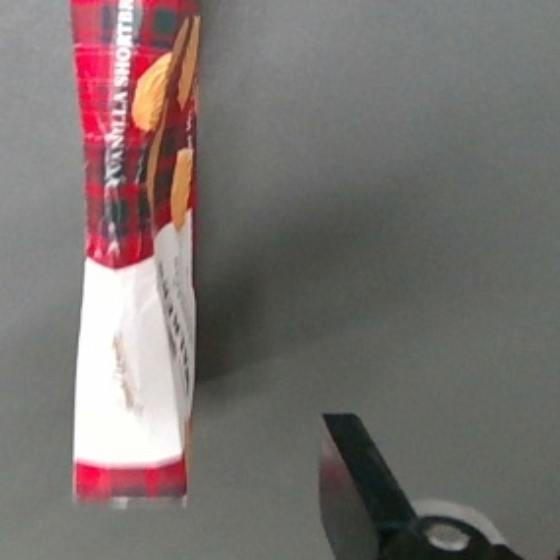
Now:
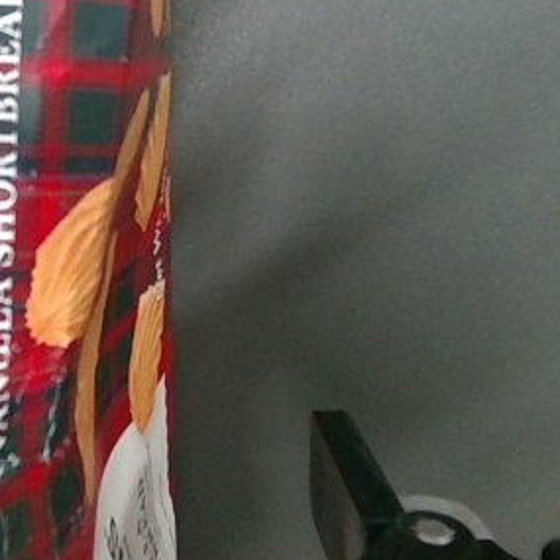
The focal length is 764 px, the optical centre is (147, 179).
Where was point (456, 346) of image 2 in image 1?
[378, 200]
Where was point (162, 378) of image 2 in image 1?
[189, 209]
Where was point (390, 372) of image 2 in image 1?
[335, 216]
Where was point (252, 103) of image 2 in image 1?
[250, 41]
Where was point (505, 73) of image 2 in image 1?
[410, 25]
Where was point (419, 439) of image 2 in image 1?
[354, 261]
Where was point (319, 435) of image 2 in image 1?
on the gripper
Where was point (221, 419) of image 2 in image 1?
[227, 244]
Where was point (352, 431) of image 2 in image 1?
on the gripper
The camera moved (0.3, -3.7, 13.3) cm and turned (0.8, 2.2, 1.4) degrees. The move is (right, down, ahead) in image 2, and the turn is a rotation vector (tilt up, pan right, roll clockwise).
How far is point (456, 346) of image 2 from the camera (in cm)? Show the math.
In image 1: (378, 200)
Lens distortion: small
Corrected for the turn = (378, 200) rotated by (-0.8, -2.2, -1.4) degrees = (347, 205)
Shift in y = 205 - 346 = -141 px
Pixels from centre = 205 - 179 = 26 px
Depth = (focal length · move down - pixels from centre · move ahead) / shift = (764 · (-3.7) - 26 · 13.3) / (-141) = (-2826.8 - 345.8) / (-141) = -3172.6 / (-141) = 22.5 cm
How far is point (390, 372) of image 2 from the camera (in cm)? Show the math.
In image 1: (335, 216)
Lens distortion: small
Corrected for the turn = (335, 216) rotated by (-0.8, -2.2, -1.4) degrees = (305, 222)
Shift in y = 222 - 372 = -150 px
Pixels from centre = 222 - 179 = 43 px
Depth = (focal length · move down - pixels from centre · move ahead) / shift = (764 · (-3.7) - 43 · 13.3) / (-150) = (-2826.8 - 571.9) / (-150) = -3398.7 / (-150) = 22.7 cm
